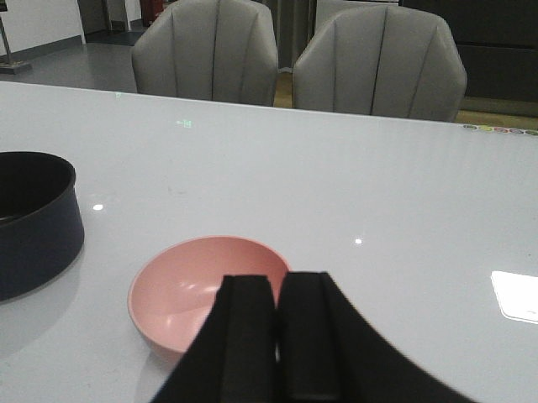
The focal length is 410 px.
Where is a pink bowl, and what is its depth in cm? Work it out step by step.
Location: (172, 291)
Endpoints: (136, 325), (267, 247)
Size in the image = √((267 − 136)² + (325 − 247)²) = 152 px
Physical size ≈ 13.1 cm
Depth = focal length × physical size / size in the image = 410 × 13.1 / 152 = 35.3 cm
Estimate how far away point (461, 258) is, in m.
0.458
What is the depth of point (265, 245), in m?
0.382
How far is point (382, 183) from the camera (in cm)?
60.3
